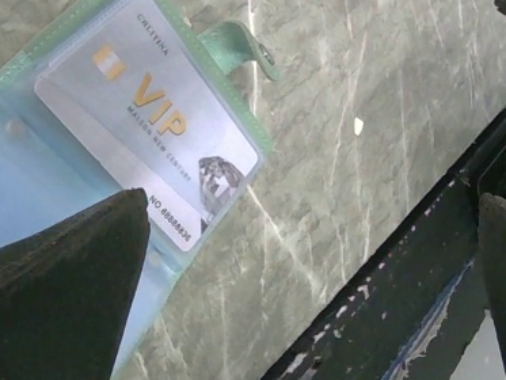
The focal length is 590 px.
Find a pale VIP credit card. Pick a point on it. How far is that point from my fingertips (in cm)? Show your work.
Where the fingertips would meet: pixel (310, 204), depth ~ 14.9 cm
Pale VIP credit card: pixel (126, 91), depth ~ 21.2 cm
Ahead = object depth - fingertip depth = 21.2 - 14.9 = 6.3 cm
Right of the fingertips ~ -6.9 cm
Down from the fingertips ~ -3.3 cm
Straight-line distance = sqrt(ahead**2 + right**2 + down**2) = sqrt(6.3**2 + (-6.9)**2 + (-3.3)**2) = 9.9 cm
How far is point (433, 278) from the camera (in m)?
0.396
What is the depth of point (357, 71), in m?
0.339
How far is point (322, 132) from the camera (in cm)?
31.3
